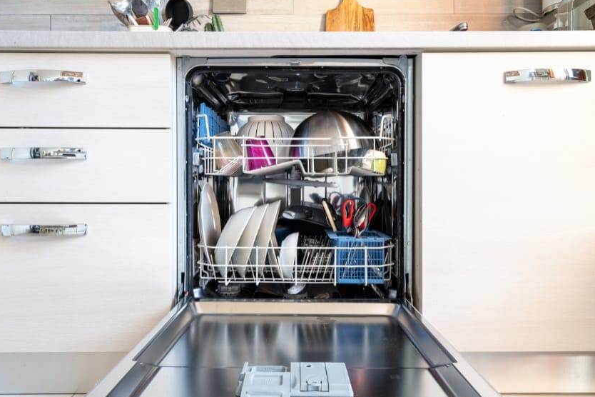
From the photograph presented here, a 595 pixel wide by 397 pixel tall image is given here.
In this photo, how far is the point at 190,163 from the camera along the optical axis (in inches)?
41.3

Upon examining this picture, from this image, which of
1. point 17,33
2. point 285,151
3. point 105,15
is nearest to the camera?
point 17,33

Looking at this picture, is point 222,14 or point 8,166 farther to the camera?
point 222,14

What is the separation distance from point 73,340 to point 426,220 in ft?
2.61

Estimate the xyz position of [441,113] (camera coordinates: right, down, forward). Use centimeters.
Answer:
(31, -18, 100)

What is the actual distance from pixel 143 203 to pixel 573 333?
3.13 feet

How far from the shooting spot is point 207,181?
4.12 ft

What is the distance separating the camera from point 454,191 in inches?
39.2

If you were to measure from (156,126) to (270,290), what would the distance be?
477 mm

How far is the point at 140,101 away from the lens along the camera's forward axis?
39.0 inches

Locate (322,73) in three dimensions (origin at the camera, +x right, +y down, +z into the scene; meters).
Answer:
(0.06, -0.29, 1.09)

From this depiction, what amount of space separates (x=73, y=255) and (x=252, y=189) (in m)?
0.59

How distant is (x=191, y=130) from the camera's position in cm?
106

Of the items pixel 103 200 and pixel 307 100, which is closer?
pixel 103 200

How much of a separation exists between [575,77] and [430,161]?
0.34 m

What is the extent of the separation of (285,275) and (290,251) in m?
0.06

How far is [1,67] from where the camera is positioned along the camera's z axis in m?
0.98

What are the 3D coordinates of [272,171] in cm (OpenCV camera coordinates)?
(-6, -7, 114)

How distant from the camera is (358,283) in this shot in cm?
107

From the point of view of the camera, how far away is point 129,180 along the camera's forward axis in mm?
986

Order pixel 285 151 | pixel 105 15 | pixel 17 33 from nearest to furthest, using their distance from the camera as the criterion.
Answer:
1. pixel 17 33
2. pixel 285 151
3. pixel 105 15

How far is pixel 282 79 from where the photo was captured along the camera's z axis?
3.92ft

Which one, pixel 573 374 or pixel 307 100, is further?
pixel 307 100
